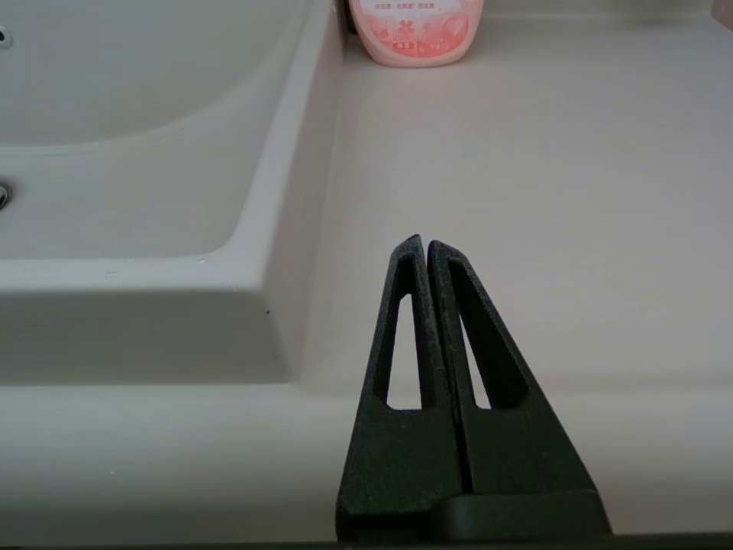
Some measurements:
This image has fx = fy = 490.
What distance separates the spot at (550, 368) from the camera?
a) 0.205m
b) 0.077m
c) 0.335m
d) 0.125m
a)
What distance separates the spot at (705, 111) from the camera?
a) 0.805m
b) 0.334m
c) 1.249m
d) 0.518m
b)
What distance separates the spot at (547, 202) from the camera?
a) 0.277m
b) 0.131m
a)
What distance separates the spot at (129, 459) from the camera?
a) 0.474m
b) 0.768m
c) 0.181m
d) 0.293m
c)
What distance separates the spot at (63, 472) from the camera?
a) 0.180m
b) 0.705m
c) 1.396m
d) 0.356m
a)
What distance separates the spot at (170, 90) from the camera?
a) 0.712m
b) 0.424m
b)
